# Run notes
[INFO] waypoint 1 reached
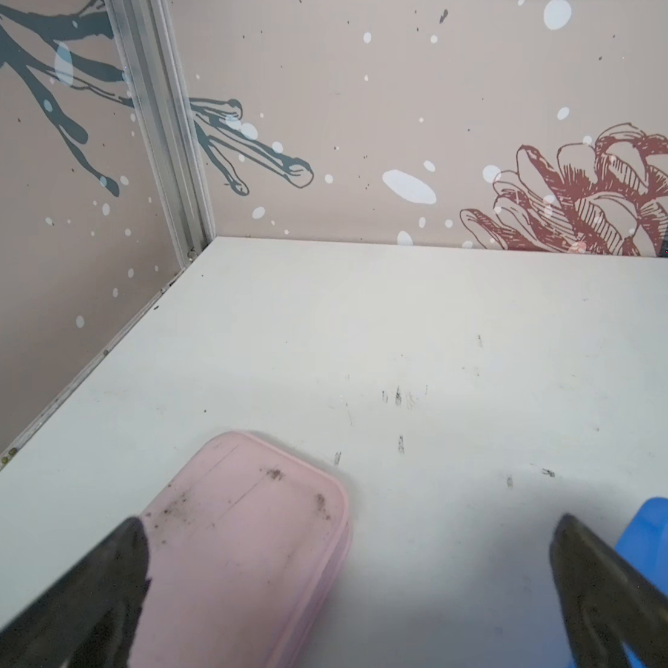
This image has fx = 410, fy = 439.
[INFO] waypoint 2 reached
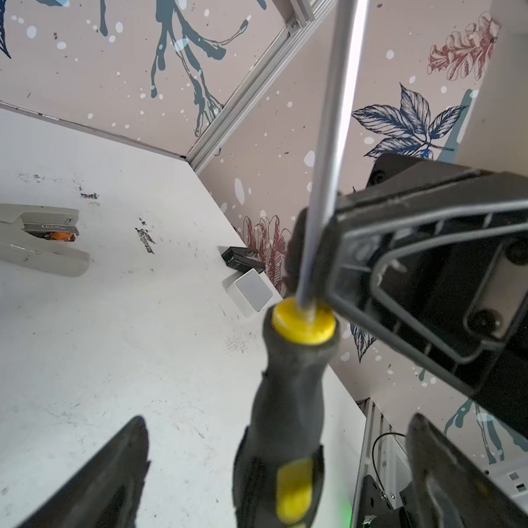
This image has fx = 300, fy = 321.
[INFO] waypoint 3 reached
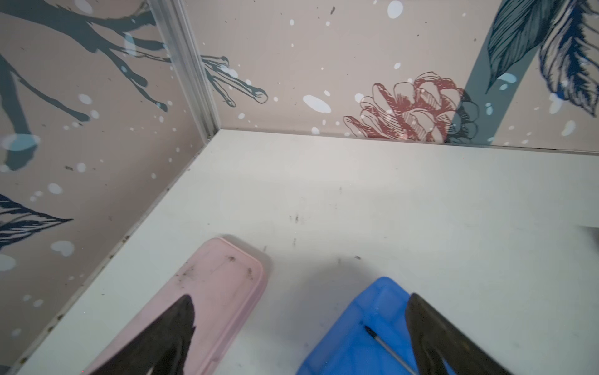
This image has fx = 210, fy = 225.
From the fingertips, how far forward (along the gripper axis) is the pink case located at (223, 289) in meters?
Approximately 0.085 m

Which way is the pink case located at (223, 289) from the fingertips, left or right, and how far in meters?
0.077 m left

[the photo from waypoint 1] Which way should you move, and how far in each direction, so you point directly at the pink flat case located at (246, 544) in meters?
0.043 m left / 0.080 m down

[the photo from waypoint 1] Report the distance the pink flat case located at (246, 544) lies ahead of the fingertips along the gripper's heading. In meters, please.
Approximately 0.051 m

